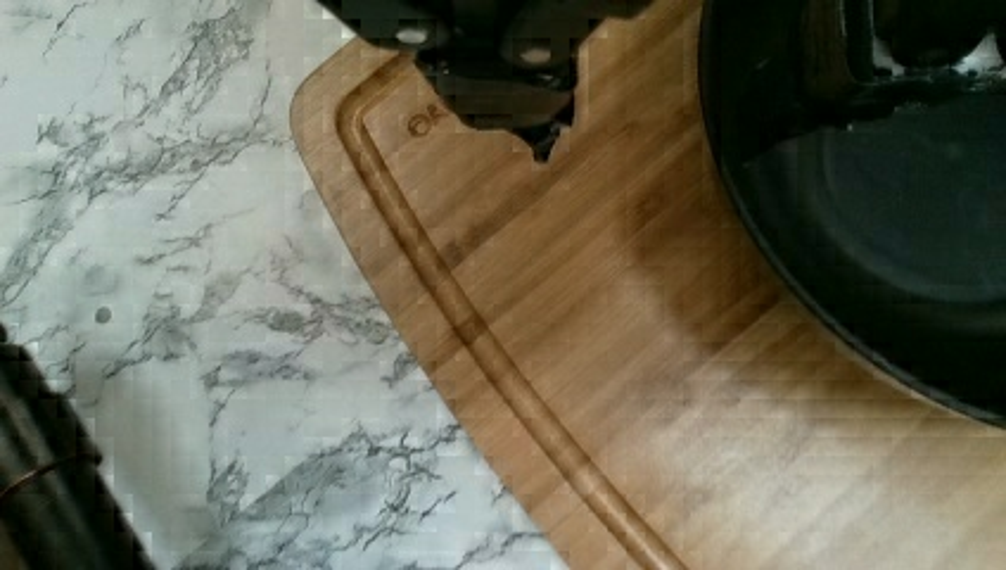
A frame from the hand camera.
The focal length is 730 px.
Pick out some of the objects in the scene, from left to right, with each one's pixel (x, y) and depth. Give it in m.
wooden cutting board: [599, 319]; 0.228 m
black frying pan: [890, 229]; 0.222 m

